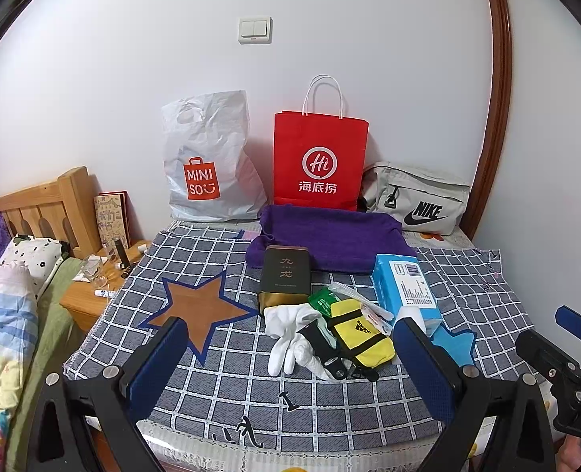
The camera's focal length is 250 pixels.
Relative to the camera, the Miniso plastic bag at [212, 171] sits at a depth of 20 inches.
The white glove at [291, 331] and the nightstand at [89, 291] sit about 28 inches from each other.
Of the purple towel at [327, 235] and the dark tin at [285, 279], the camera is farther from the purple towel.
